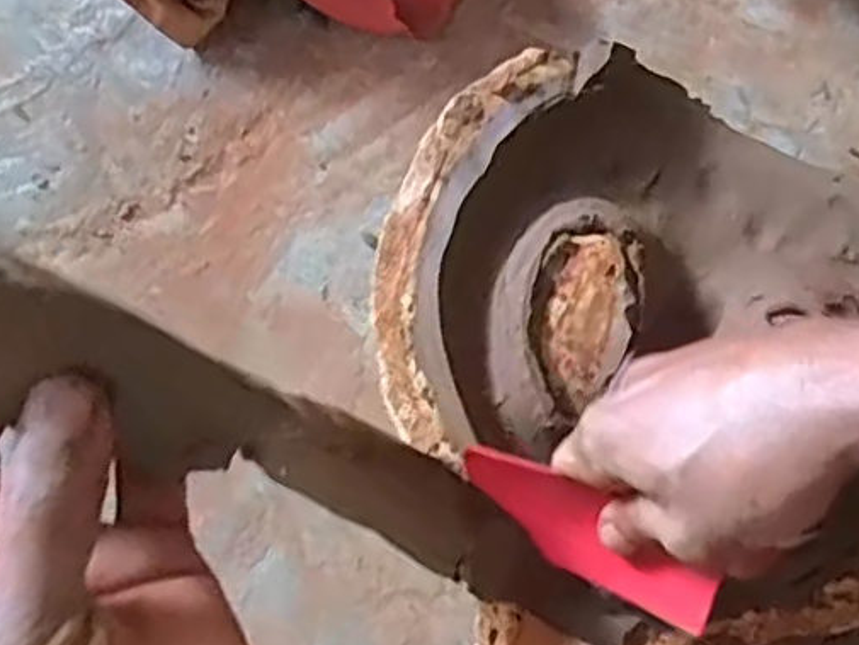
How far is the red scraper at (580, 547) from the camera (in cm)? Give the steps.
Edges: (462, 465), (714, 600)
Actual size ≈ 11.5 cm
Apparent size = √((714 - 462)² + (600 - 465)²) = 286 px
Focal length ≈ 970 px
Depth = focal length · actual size / apparent size = 970 · 11.5 / 286 = 39.0 cm
